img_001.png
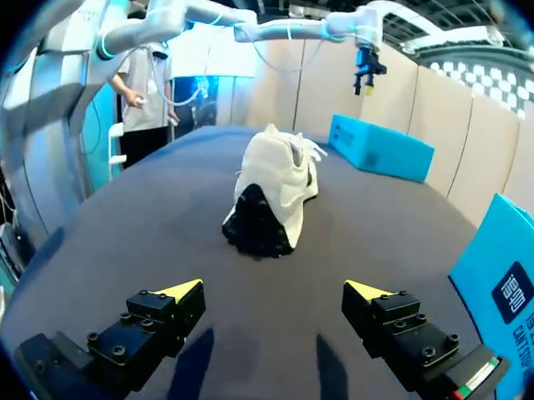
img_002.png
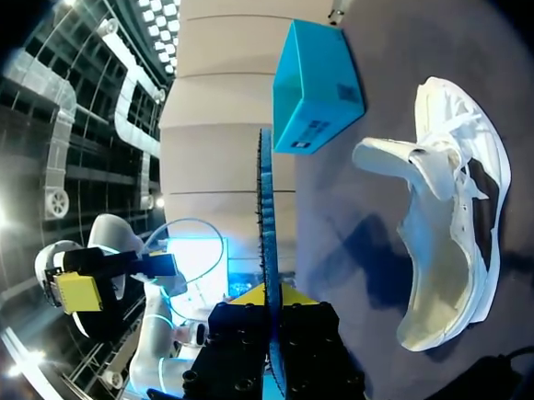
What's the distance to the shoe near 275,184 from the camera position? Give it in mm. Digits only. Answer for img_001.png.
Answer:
176
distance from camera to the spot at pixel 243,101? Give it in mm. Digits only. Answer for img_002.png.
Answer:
1787
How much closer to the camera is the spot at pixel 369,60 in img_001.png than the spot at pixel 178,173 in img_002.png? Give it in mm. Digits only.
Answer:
1344
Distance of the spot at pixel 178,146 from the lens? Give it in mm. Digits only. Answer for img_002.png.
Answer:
1733
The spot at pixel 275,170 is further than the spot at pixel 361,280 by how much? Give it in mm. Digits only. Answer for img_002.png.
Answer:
1520
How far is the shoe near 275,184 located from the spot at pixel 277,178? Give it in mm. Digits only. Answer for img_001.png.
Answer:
5
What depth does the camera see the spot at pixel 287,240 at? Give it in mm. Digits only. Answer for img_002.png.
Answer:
2044
